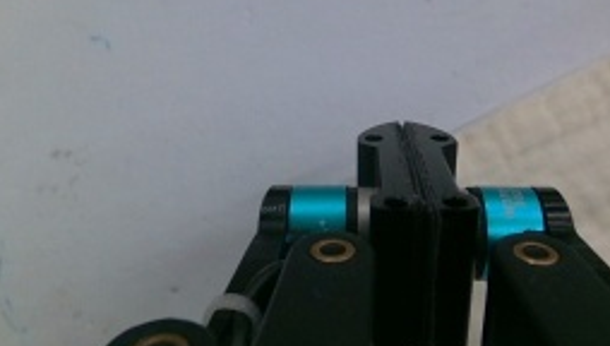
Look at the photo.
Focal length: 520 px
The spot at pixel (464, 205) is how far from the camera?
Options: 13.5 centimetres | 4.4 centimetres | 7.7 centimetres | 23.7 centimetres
7.7 centimetres
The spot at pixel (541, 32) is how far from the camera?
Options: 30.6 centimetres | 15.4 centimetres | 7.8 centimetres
15.4 centimetres
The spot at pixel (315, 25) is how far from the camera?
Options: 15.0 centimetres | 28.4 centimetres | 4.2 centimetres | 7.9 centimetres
15.0 centimetres
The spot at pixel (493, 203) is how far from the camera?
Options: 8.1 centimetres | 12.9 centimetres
8.1 centimetres
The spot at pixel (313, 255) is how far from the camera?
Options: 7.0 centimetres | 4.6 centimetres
7.0 centimetres
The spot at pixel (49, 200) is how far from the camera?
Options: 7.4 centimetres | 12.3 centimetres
12.3 centimetres
